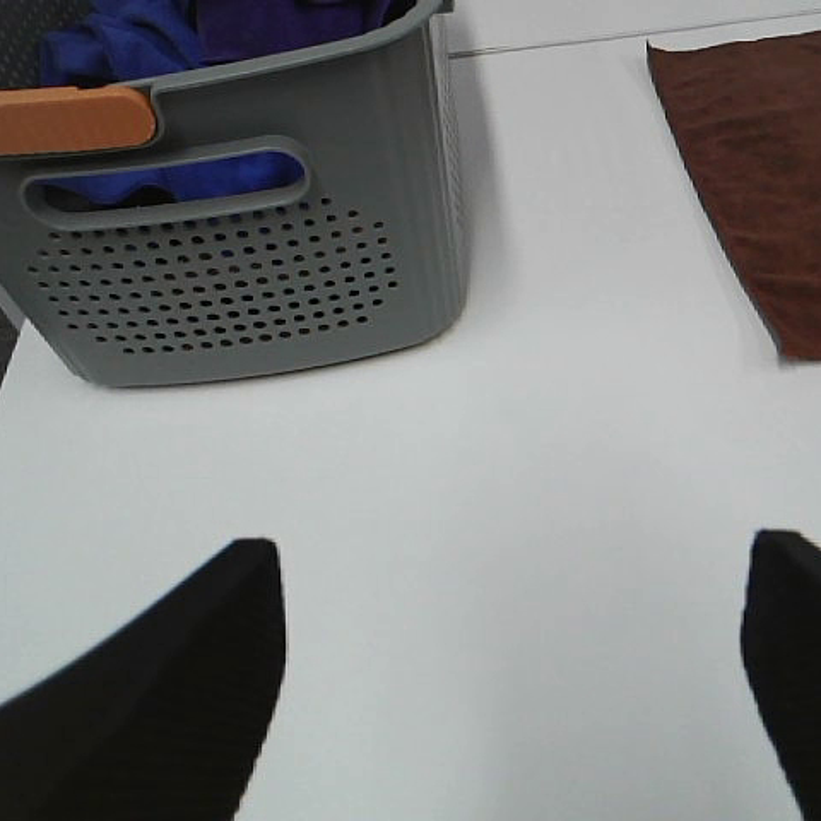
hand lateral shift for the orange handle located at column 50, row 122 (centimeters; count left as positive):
+17.0
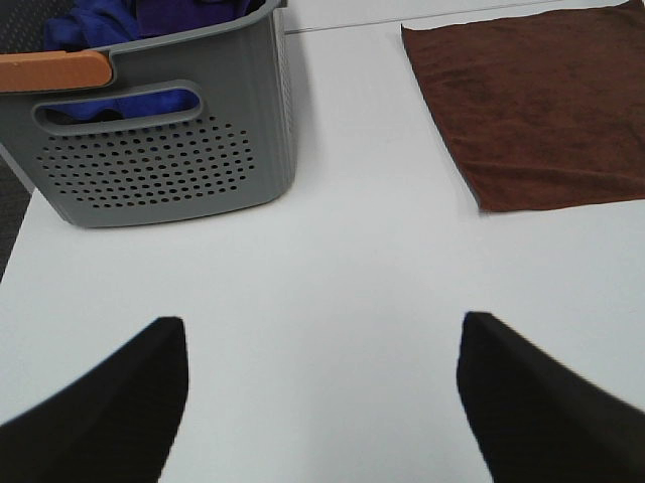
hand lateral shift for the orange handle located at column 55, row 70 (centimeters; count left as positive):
+16.6
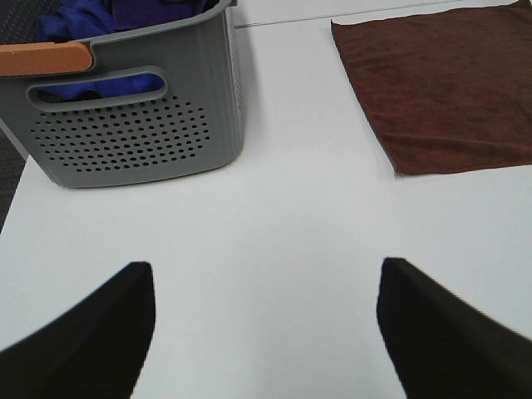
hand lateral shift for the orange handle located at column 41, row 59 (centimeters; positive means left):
+17.0
